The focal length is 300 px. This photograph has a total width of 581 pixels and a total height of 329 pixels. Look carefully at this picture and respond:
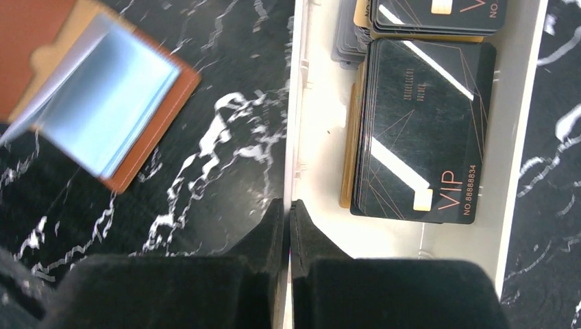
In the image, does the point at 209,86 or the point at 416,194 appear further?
the point at 209,86

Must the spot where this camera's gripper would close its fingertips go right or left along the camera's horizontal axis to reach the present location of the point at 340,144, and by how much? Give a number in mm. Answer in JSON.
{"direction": "right", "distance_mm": 34}

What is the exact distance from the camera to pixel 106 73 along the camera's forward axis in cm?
20.8

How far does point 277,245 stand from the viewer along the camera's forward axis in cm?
8.9

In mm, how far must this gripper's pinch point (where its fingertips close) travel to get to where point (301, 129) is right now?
61

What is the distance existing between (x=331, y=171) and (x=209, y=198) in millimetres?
91

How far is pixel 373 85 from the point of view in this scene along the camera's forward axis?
141 mm

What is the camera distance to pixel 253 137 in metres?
0.211

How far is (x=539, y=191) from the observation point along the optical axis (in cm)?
19.8

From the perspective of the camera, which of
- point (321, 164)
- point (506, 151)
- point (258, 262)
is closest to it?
point (258, 262)

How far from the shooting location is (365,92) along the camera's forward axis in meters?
0.142

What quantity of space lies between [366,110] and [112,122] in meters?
0.176

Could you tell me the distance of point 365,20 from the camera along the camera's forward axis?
5.56 inches

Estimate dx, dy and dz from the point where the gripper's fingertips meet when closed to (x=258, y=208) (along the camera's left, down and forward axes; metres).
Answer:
(0.022, 0.011, 0.067)

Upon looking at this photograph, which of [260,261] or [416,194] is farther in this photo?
[416,194]

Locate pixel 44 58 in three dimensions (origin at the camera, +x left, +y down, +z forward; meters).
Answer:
(0.167, -0.074, 0.198)

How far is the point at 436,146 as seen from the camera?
0.140 metres

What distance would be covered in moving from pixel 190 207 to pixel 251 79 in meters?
0.103

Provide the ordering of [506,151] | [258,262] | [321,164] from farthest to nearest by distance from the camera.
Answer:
[321,164]
[506,151]
[258,262]

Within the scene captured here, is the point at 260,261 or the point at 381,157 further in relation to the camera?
the point at 381,157

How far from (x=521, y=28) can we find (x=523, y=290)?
0.176 meters

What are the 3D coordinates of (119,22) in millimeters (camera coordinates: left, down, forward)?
(122, -103, 209)

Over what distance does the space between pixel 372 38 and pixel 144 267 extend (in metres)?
0.145

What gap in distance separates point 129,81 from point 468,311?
0.233m

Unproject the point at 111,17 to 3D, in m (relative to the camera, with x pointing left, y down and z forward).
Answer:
(0.128, -0.106, 0.208)

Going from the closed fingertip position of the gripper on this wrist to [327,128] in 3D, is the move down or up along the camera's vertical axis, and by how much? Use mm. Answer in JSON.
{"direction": "up", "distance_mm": 44}

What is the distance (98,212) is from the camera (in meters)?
0.226
